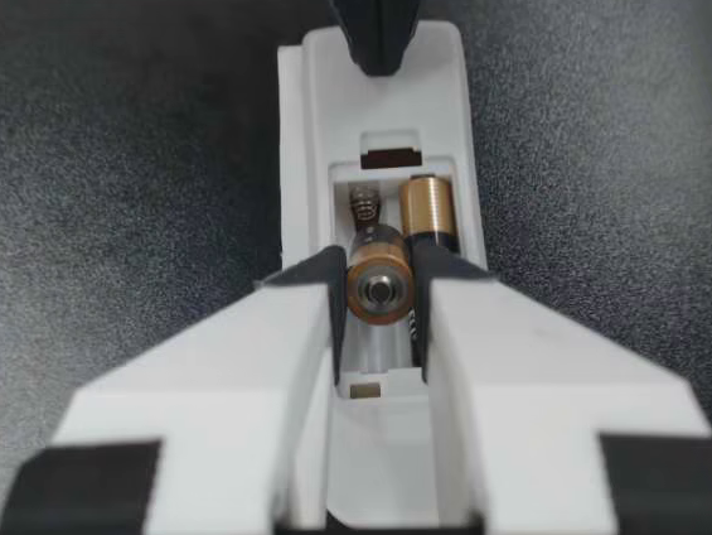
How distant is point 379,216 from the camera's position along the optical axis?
21.1 centimetres

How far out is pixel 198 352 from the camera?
7.9cm

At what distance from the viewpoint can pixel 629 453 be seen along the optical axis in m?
0.061

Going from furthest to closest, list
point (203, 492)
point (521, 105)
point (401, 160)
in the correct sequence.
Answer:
point (521, 105), point (401, 160), point (203, 492)

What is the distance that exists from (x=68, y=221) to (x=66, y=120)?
3.5cm

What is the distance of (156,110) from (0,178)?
0.049 meters

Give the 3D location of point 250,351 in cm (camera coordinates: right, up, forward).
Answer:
(-1.0, -0.8, 7.9)

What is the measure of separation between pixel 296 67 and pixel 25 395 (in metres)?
0.120

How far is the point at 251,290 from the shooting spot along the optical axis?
0.716 ft

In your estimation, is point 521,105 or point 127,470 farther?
point 521,105

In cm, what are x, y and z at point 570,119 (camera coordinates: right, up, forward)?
(6.4, 4.4, 23.9)

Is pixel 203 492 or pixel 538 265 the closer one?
pixel 203 492

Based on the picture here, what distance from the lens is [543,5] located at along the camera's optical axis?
25.7 cm

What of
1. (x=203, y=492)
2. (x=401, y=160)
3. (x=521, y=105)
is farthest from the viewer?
(x=521, y=105)

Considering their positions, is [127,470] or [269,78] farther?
[269,78]

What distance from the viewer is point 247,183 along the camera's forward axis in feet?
0.763

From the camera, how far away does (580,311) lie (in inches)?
8.40

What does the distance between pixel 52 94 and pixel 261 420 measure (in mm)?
212

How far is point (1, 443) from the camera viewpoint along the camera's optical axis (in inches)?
7.94

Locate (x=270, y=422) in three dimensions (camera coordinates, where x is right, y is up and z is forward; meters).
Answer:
(-0.007, -0.013, 0.065)

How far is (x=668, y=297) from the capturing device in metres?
0.214

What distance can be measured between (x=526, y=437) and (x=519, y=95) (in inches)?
7.69

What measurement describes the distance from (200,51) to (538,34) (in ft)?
0.348
